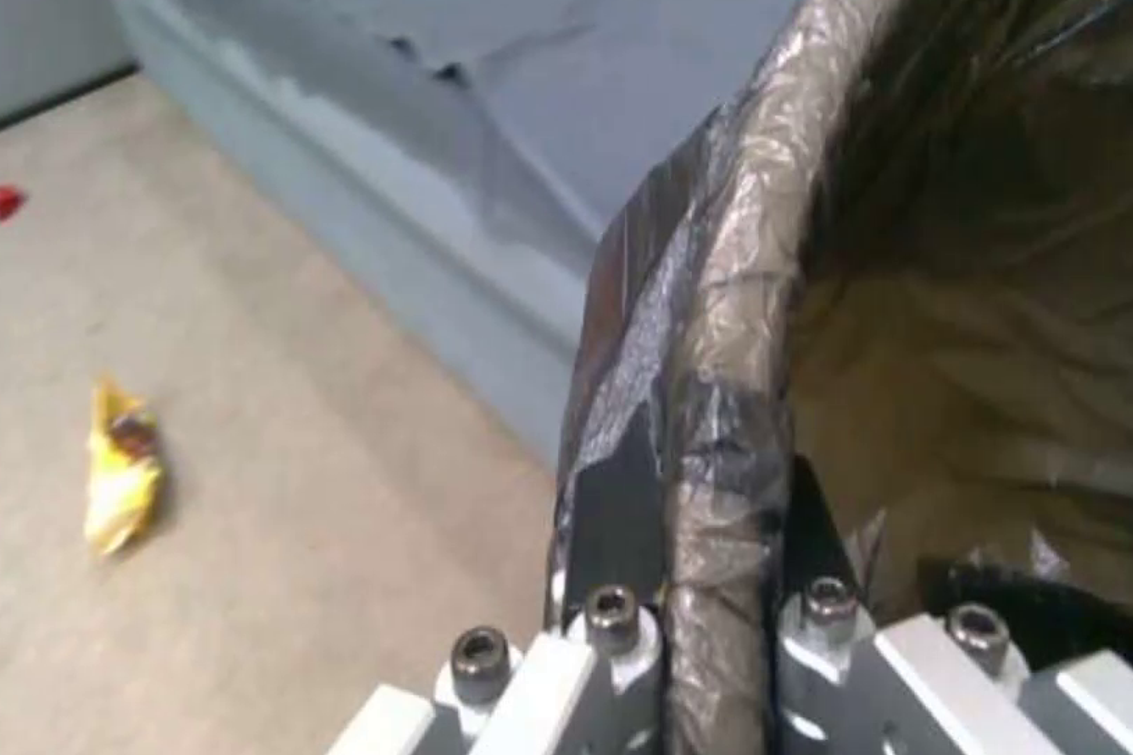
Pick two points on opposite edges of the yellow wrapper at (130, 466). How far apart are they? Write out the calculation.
Real size ≈ 7.3 cm
Endpoints: (90, 465), (162, 468)
Apparent size = √((162 − 90)² + (468 − 465)²) = 72 px
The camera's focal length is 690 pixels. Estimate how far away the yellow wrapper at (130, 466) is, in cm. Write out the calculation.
Depth = focal length × real size / apparent size = 690 × 7.3 / 72 = 70.0 cm
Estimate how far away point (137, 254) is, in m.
0.924
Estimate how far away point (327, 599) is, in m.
0.591
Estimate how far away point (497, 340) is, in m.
0.646
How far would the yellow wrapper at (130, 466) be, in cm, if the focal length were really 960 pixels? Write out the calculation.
Depth = focal length × real size / apparent size = 960 × 7.3 / 72 = 97.3 cm
